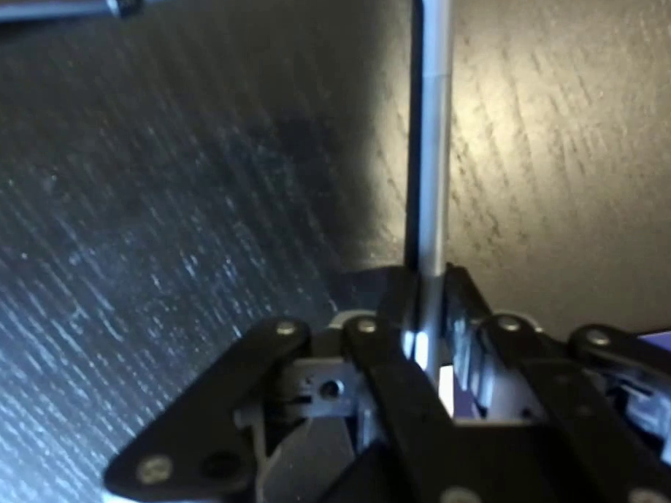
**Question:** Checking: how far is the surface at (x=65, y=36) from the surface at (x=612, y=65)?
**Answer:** Estimated: 15.8 centimetres.

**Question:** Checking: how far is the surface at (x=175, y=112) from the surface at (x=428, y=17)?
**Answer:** Estimated: 7.3 centimetres.

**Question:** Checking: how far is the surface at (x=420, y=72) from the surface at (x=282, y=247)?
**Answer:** Estimated: 6.4 centimetres.

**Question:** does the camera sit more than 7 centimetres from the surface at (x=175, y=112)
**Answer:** Yes

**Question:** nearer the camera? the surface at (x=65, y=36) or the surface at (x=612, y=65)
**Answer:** Should be the surface at (x=65, y=36).

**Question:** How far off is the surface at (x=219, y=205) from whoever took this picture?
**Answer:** The camera is 15.3 centimetres from the surface at (x=219, y=205).

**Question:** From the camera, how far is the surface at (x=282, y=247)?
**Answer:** About 15.9 centimetres from the camera.

